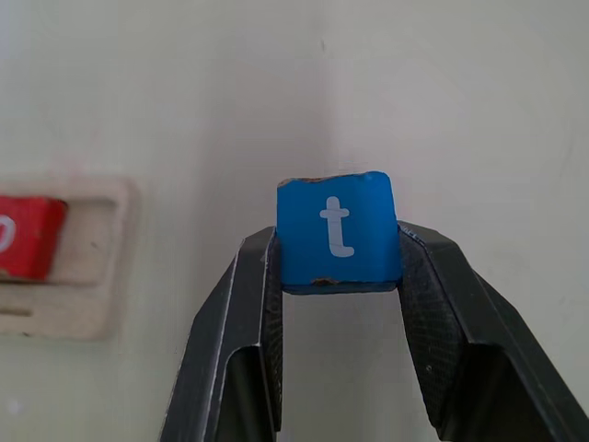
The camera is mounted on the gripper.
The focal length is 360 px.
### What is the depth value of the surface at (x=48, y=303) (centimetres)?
13.1

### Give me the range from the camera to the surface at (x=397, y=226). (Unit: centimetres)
9.4

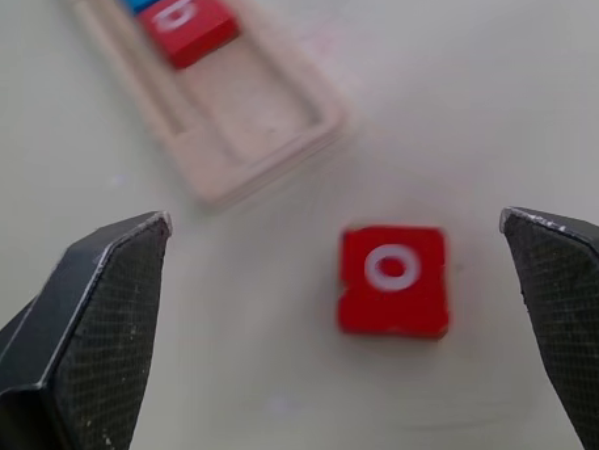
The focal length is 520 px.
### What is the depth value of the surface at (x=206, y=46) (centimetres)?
20.2

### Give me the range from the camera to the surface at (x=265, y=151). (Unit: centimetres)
18.0

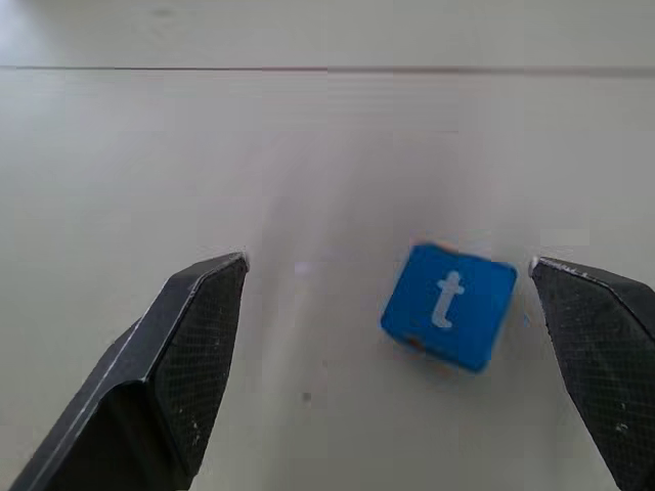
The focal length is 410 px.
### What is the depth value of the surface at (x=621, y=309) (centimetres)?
6.9

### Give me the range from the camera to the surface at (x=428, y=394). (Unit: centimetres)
11.1

